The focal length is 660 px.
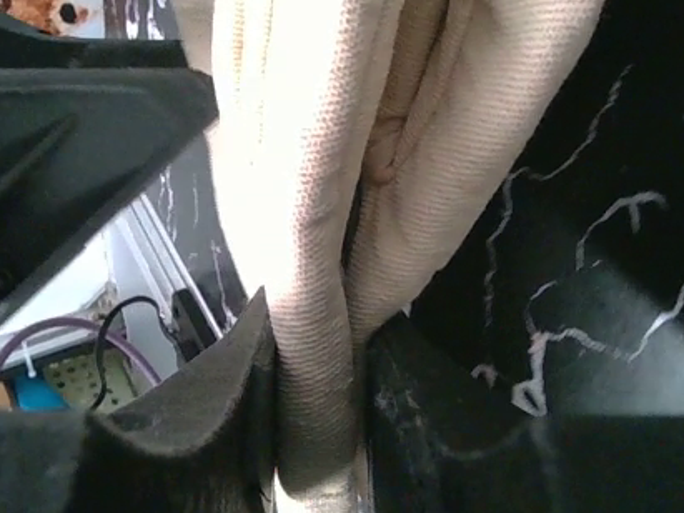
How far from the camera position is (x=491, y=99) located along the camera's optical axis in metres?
0.09

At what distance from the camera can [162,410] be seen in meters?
0.08

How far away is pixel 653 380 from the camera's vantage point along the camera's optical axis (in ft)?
0.45

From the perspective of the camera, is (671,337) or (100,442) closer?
(100,442)

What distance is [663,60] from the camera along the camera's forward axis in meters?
0.11

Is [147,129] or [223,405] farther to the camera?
[147,129]

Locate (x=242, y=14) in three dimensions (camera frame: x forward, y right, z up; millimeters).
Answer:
(113, -18, 43)

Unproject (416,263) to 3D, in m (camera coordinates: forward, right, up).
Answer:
(0.106, 0.012, -0.001)

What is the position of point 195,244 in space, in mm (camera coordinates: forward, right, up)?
(399, -89, 8)

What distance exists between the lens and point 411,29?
0.308 feet

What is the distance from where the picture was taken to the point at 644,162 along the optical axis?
0.406ft

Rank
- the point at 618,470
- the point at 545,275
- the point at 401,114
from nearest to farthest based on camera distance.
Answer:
1. the point at 618,470
2. the point at 401,114
3. the point at 545,275

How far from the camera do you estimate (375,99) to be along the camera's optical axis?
3.44 inches

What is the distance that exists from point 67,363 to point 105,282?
0.376ft

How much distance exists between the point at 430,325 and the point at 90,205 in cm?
10.5

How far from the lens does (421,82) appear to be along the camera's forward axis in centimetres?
9.8

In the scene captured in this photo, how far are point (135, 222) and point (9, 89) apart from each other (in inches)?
14.99

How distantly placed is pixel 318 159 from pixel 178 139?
8.2 cm

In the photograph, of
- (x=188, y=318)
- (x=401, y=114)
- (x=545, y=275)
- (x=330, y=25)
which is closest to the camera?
(x=330, y=25)

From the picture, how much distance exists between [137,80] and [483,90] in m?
0.09

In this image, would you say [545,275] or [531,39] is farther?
[545,275]

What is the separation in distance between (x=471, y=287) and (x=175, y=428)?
0.406 ft

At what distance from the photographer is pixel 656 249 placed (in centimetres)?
12.8
